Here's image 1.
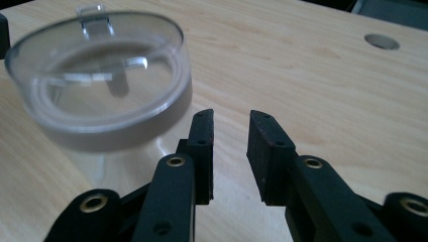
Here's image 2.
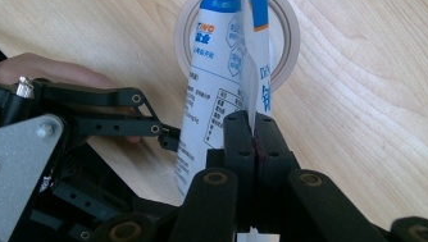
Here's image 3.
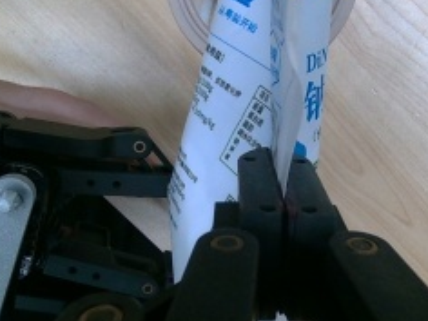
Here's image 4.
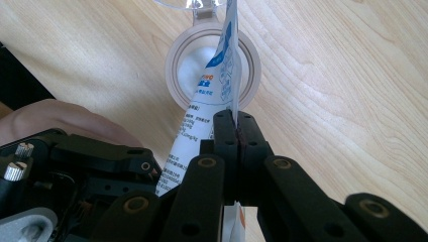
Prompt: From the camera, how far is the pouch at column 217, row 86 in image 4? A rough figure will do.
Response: about 14 centimeters

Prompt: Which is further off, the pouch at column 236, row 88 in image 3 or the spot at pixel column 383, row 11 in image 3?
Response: the spot at pixel column 383, row 11 in image 3

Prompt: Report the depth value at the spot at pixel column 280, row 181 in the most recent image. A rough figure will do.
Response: about 7 centimeters

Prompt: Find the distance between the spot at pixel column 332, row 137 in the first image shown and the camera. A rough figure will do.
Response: about 20 centimeters

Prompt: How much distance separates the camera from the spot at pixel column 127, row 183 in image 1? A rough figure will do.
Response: about 17 centimeters

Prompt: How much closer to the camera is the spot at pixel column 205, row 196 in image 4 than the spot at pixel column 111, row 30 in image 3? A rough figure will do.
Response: 21 centimeters

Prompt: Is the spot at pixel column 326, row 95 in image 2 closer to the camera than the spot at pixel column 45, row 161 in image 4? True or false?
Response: false

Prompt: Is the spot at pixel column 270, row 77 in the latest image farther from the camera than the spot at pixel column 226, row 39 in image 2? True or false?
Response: true

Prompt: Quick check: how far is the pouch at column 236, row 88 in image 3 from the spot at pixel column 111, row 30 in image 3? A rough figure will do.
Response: about 16 centimeters

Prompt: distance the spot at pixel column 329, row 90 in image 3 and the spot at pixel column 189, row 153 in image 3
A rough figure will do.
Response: about 14 centimeters

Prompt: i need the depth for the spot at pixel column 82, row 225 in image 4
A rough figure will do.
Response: about 13 centimeters

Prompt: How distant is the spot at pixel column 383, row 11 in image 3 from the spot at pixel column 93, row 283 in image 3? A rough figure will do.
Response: about 23 centimeters

